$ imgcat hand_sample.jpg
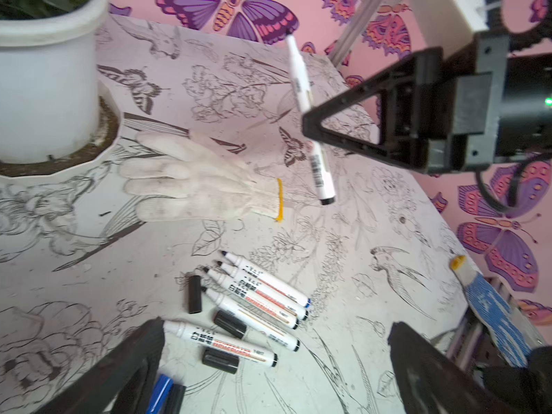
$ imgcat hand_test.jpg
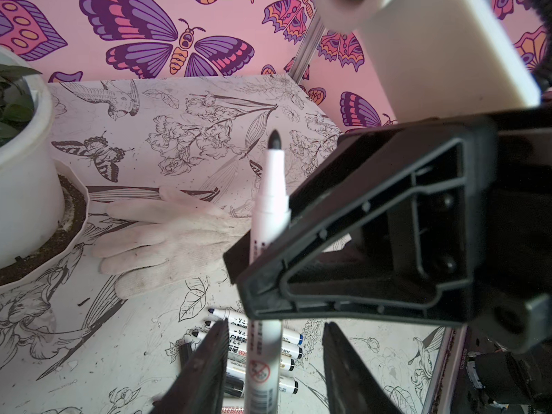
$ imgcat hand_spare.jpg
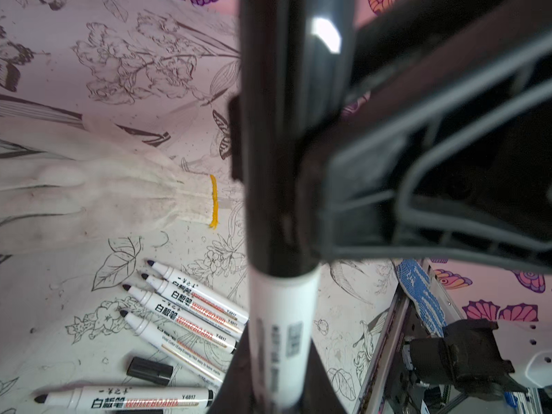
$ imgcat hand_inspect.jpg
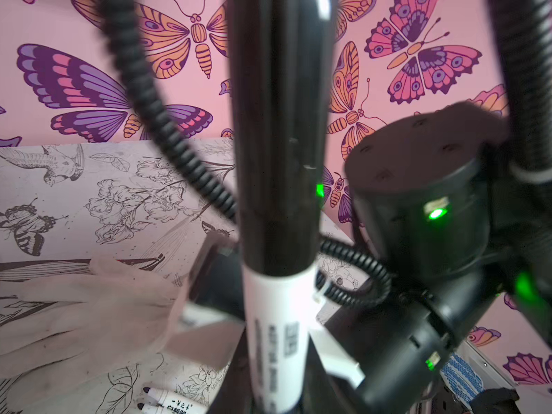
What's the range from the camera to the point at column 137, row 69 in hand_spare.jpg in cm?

~32.5 cm

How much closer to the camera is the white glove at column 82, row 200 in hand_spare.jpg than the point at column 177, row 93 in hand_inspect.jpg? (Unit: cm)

30.9 cm

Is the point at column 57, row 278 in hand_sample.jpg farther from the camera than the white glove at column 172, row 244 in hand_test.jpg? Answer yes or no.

No

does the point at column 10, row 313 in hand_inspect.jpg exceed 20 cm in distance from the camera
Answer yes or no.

Yes

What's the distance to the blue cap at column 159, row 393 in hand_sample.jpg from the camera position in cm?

~19.6 cm

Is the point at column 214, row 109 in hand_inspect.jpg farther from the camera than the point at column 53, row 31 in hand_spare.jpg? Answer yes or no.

Yes

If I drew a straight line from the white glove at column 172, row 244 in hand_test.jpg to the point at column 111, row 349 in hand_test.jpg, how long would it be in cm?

~11.6 cm

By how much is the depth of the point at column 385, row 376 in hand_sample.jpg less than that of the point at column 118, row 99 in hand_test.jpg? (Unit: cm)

9.2 cm

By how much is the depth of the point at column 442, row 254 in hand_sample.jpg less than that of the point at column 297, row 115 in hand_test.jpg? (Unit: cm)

12.4 cm

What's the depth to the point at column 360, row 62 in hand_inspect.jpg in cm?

~58.5 cm

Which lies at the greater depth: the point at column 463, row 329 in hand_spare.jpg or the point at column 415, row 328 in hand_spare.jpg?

The point at column 415, row 328 in hand_spare.jpg

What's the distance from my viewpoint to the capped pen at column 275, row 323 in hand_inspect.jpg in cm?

~5.1 cm

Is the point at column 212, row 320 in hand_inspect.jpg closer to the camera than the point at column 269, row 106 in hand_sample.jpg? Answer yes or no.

Yes

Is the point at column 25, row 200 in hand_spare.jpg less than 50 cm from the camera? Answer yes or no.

Yes

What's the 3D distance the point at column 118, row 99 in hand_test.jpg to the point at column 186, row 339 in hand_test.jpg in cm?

~38.5 cm

